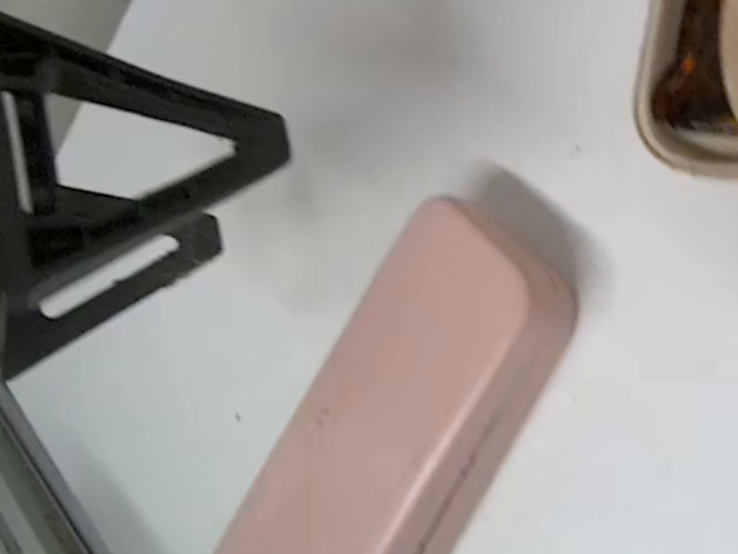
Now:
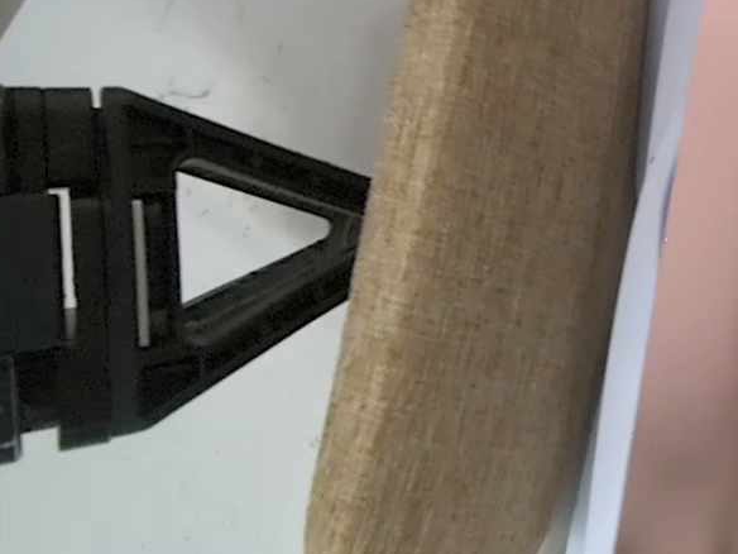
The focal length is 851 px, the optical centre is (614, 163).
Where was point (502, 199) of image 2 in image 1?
out of view
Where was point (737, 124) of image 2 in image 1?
out of view
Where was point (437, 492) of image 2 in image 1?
out of view
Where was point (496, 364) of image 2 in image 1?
out of view
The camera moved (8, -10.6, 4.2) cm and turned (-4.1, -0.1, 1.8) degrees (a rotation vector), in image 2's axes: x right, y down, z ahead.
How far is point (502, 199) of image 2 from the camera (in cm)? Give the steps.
Same point in image 1: out of view, so can't triangulate
Depth ≈ 16.6 cm
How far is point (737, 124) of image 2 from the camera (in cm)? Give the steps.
Same point in image 1: out of view, so can't triangulate
Depth ≈ 11.5 cm
